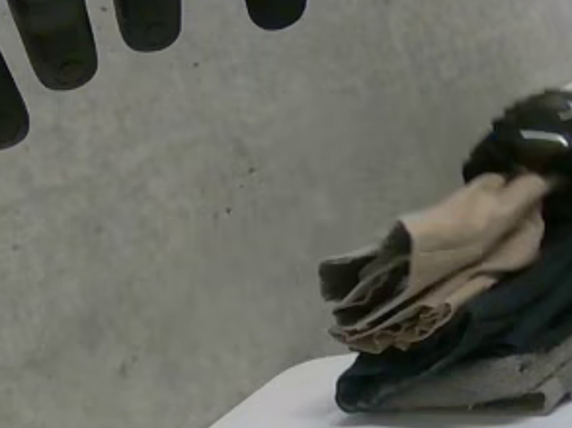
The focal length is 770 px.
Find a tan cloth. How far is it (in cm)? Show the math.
Pixel: (397, 292)
Endpoints: (336, 321), (539, 208)
Span in pixels = sqrt((539 - 336)^2 + (321 - 208)^2) = 232 px
Physical span: about 18.6 cm
Distance from the camera = focal length * physical span / span in pixels = 770 * 18.6 / 232 = 61.7 cm
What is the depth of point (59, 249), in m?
0.75
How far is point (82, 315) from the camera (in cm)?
76.3
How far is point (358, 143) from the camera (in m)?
1.16
